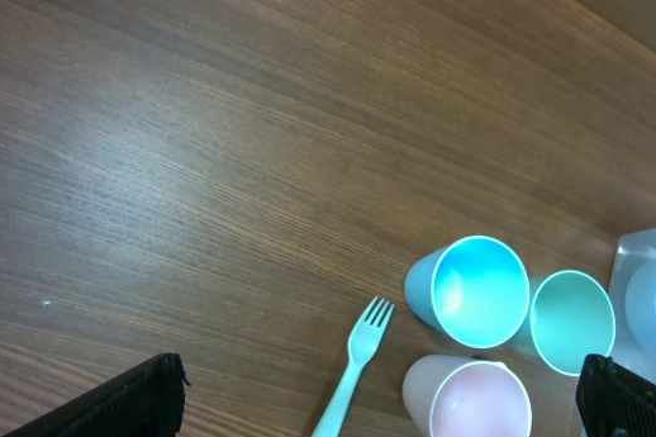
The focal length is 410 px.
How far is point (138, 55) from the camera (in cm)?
31.5
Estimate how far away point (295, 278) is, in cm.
32.9
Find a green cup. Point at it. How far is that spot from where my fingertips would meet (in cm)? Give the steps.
Where the fingertips would meet: pixel (379, 374), depth ≈ 9.5 cm
Green cup: pixel (566, 331), depth ≈ 33.4 cm
Forward = object depth − fingertip depth = 33.4 − 9.5 = 23.9 cm
Right of the fingertips ≈ 15.1 cm
Down from the fingertips ≈ 5.0 cm
Total distance = √(forward² + right² + down²) = √(23.9² + 15.1² + 5.0²) = 28.7 cm
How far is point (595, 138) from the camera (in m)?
0.43
